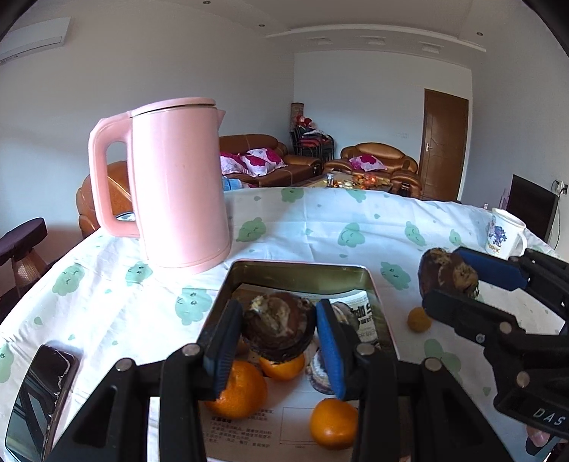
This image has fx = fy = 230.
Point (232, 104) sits 2.97 m from the camera.
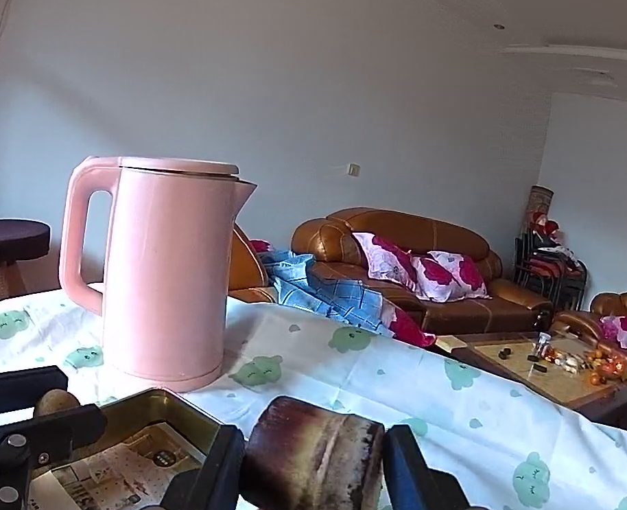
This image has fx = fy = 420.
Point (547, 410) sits 0.38 m from the camera.
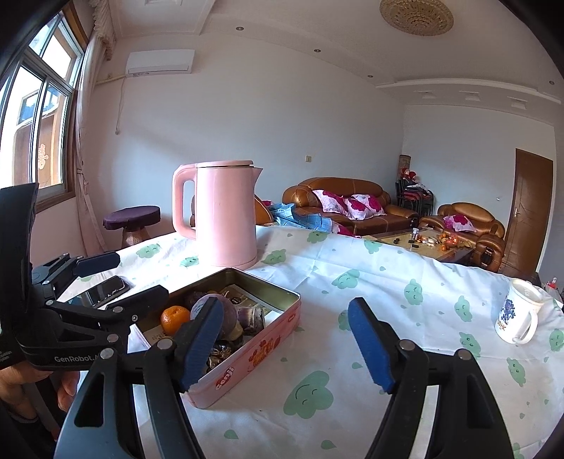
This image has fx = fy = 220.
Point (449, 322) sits 0.28 m from the camera.
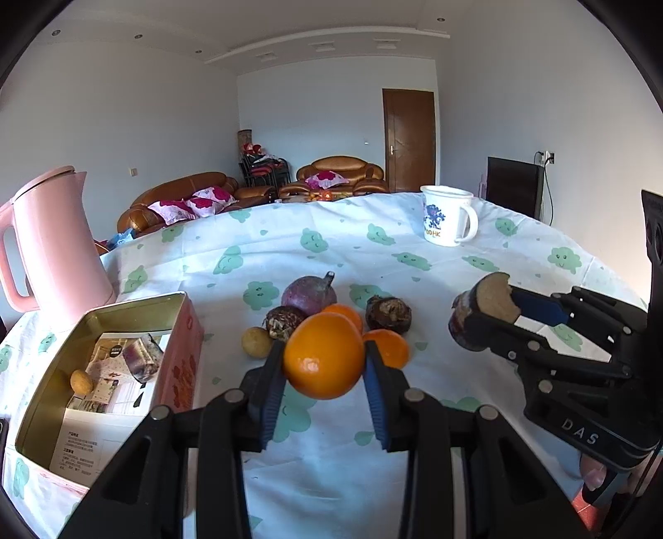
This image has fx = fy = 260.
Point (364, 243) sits 0.43 m from the camera.
